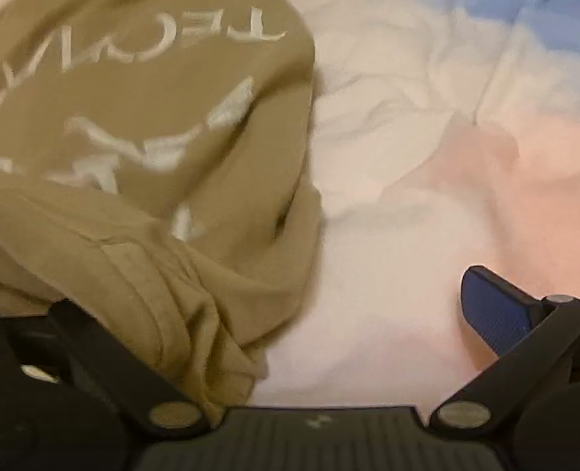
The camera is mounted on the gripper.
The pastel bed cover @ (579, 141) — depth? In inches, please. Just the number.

8.4

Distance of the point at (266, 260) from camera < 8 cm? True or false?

false

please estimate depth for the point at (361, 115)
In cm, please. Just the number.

24.2

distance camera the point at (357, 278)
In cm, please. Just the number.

18.0

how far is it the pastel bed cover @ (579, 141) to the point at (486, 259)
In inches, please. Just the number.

3.8

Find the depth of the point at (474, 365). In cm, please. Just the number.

15.3

